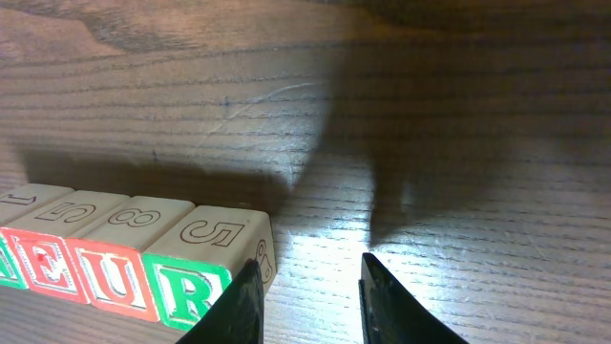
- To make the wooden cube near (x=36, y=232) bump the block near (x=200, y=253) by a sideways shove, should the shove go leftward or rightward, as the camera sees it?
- Rightward
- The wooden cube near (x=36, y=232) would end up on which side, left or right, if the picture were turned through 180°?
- Right
